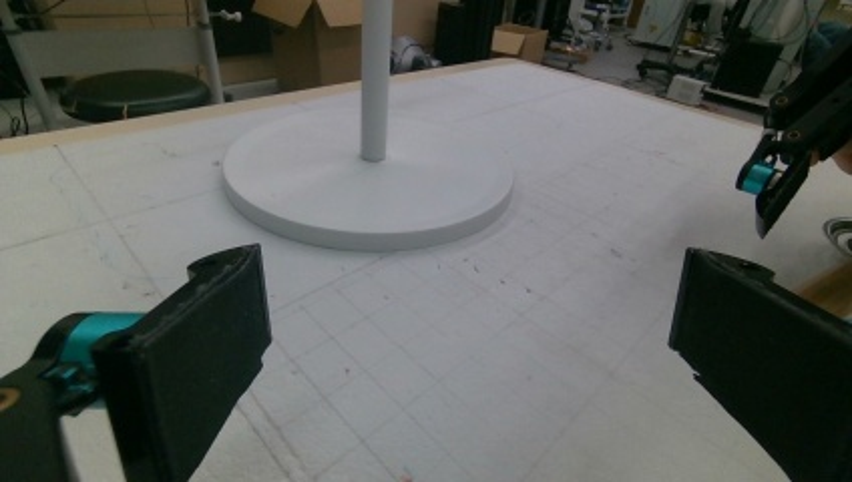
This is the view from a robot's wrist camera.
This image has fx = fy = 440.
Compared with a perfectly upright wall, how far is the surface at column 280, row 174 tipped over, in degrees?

90 deg

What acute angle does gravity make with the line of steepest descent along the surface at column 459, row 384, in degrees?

90 deg

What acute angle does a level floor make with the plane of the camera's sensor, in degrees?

56 deg

